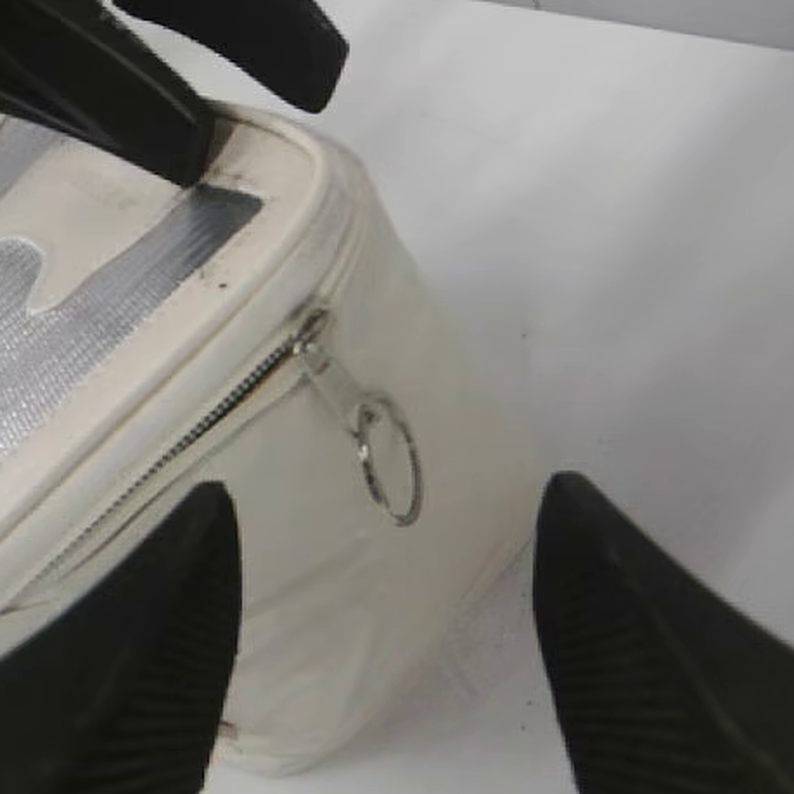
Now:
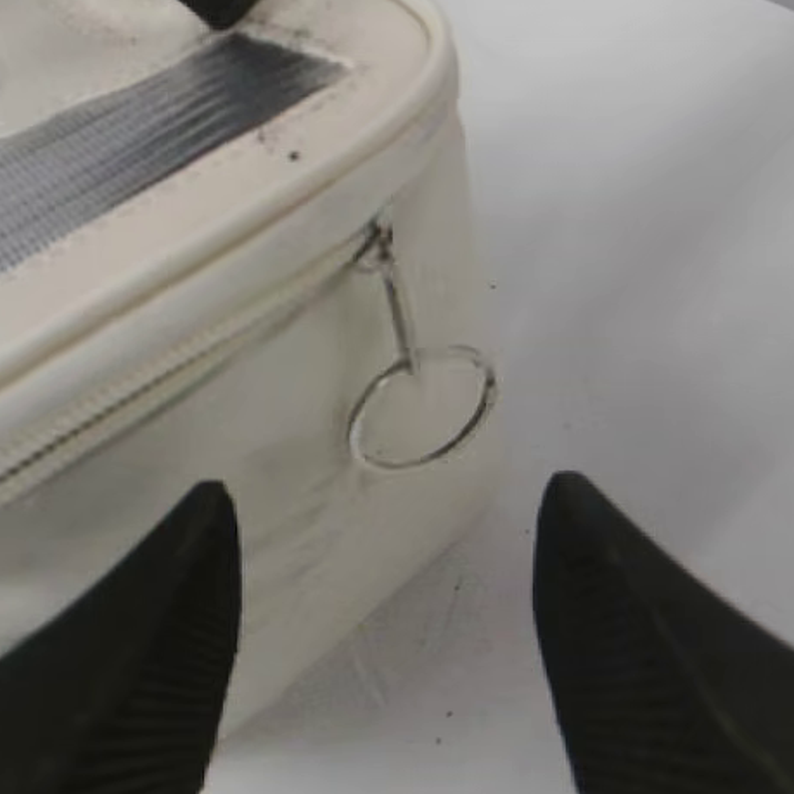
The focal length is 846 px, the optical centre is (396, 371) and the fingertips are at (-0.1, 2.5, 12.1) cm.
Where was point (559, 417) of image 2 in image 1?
[593, 434]
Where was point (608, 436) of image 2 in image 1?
[637, 445]
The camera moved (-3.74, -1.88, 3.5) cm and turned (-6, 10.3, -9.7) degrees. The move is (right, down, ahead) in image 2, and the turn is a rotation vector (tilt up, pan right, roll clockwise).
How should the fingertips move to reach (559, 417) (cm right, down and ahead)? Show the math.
In image 1: (593, 434)
Lens distortion: small
Without the rotation = (593, 434) rotated by (6, -10.3, 9.7) degrees = (432, 364)
Disparity in x = 432 − 559 = -127 px
Pixels from centre = 432 − 396 = 36 px
Depth = (focal length × move right − pixels from centre × move ahead) / disparity = (846 × (-3.74) − 36 × 3.5) / (-127) = (-3164.04 − 126) / (-127) = -3290.04 / (-127) = 25.9 cm
Right of the camera = (x − centre x) × depth / focal length = (559 − 396) × 25.9 / 846 = 5.0 cm
Down from the camera = (y − centre y) × depth / focal length = (417 − 371) × 25.9 / 846 = 1.4 cm
Offset = (right, down, depth) − fingertips = (5.0, 1.4, 25.9) − (-0.1, 2.5, 12.1) = (5.1, -1.1, 13.8) cm
Would the fingertips close on that exact spot? no
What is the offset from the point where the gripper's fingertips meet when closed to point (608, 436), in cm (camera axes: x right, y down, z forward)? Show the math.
In image 1: (637, 445)
Lens distortion: small
Without the rotation = (637, 445) rotated by (6, -10.3, 9.7) degrees = (471, 381)
Disparity in x = 471 − 608 = -137 px
Pixels from centre = 471 − 396 = 75 px
Depth = (focal length × move right − pixels from centre × move ahead) / disparity = (846 × (-3.74) − 75 × 3.5) / (-137) = (-3164.04 − 262.5) / (-137) = -3426.54 / (-137) = 25.0 cm
Right of the camera = (x − centre x) × depth / focal length = (608 − 396) × 25.0 / 846 = 6.3 cm
Down from the camera = (y − centre y) × depth / focal length = (436 − 371) × 25.0 / 846 = 1.9 cm
Offset = (right, down, depth) − fingertips = (6.3, 1.9, 25.0) − (-0.1, 2.5, 12.1) = (6.4, -0.6, 12.9) cm
Would the fingertips close on that exact spot? no
